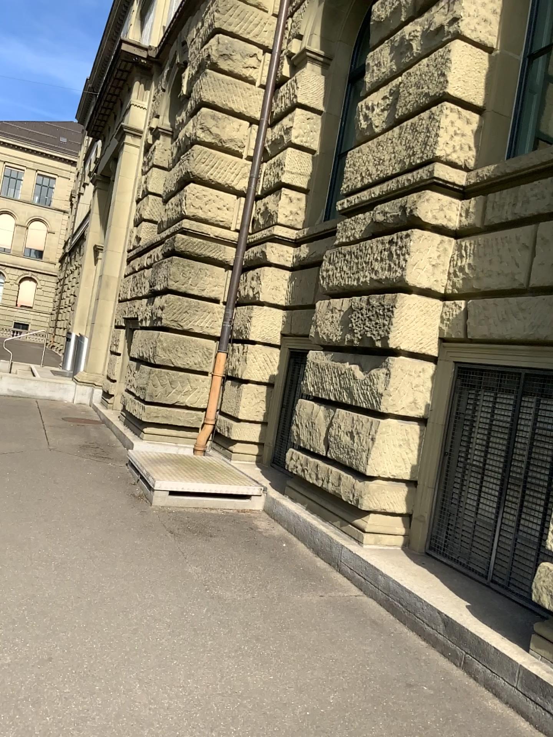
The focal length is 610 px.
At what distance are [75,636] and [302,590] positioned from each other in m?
1.57

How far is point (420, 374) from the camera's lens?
193 inches

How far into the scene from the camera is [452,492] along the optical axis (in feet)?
16.0

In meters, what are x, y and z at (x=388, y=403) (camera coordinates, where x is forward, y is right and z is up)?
(4.92, 0.91, -0.34)

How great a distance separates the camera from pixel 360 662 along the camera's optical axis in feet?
11.0

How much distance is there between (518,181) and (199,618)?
363cm

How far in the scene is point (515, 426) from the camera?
4.31 m

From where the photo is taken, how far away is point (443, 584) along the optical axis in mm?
4266

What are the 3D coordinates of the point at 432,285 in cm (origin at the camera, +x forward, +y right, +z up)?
(492, 126, 61)

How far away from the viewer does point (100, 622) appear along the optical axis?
10.8 feet

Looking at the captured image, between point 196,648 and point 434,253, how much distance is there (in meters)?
3.40

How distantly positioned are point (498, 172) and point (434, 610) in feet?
10.1

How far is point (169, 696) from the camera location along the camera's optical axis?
273cm

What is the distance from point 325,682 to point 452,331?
2731 millimetres

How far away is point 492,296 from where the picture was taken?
4410 mm

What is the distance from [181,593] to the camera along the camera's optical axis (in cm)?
377

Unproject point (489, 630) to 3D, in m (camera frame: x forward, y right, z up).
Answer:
(3.57, 1.25, -1.57)
